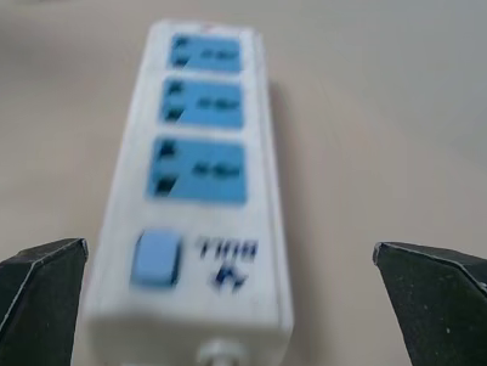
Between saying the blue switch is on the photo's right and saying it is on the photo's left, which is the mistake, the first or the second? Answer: the first
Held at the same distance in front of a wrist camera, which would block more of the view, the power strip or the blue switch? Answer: the power strip
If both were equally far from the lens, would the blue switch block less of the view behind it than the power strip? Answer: yes
